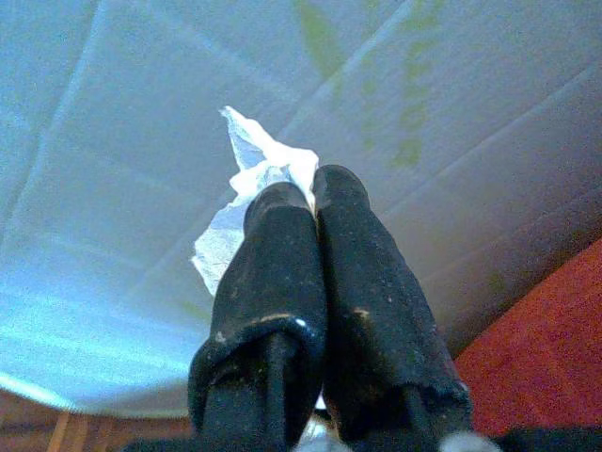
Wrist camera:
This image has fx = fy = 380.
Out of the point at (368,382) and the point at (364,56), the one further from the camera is the point at (364,56).
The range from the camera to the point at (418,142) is 228mm.
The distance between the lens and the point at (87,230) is 279mm.
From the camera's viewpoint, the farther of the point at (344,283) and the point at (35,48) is the point at (35,48).
